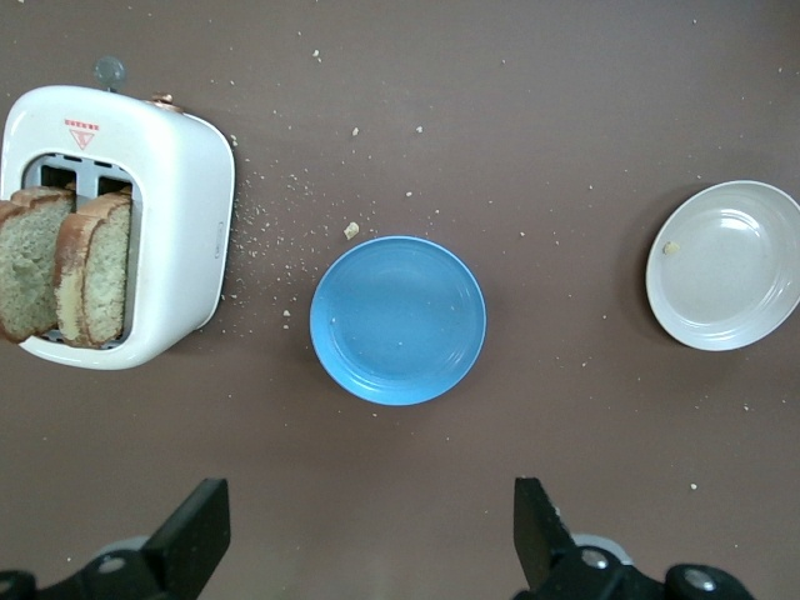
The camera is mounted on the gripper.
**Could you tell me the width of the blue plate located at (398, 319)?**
198 mm

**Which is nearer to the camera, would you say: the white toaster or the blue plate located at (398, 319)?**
The white toaster

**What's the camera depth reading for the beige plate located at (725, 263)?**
570 mm

